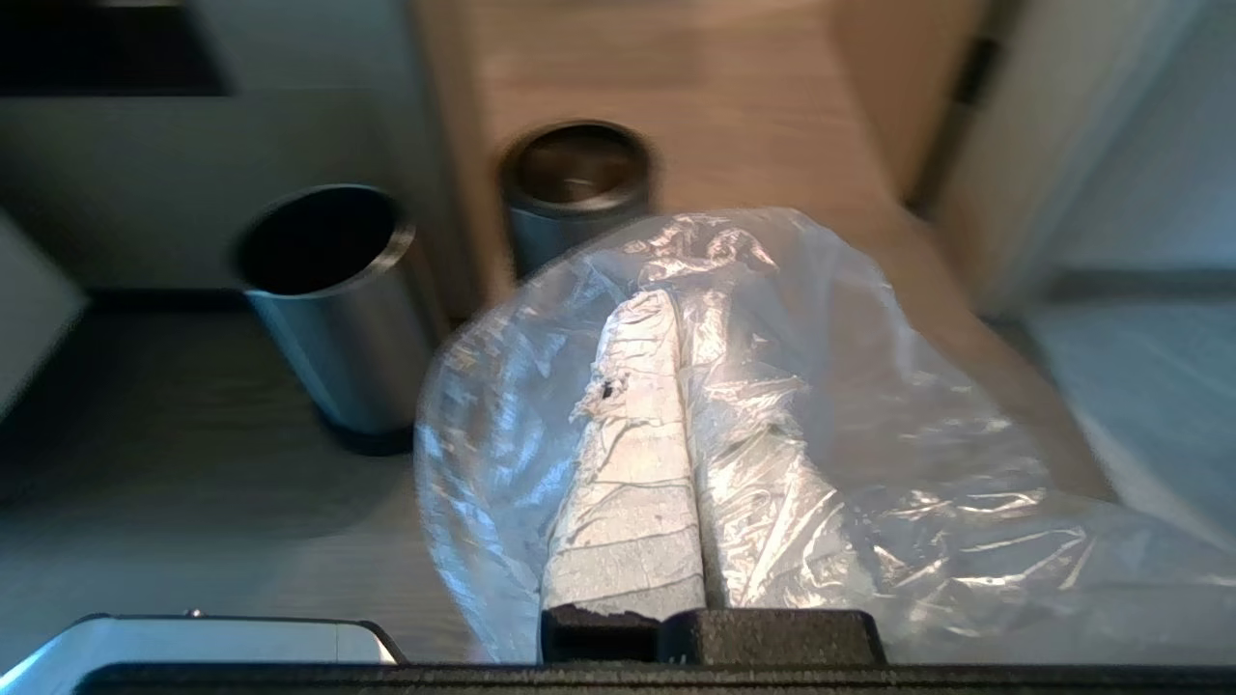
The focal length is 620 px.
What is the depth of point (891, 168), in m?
1.243
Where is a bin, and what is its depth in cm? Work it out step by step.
Pixel: (358, 353)
Edges: (287, 359), (428, 273)
Size in the image = √((428 − 287)² + (359 − 273)²) = 165 px
Actual size ≈ 19.7 cm
Distance from the camera = focal length × actual size / size in the image = 620 × 19.7 / 165 = 74.0 cm
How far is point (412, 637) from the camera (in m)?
0.726
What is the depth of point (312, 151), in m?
0.797
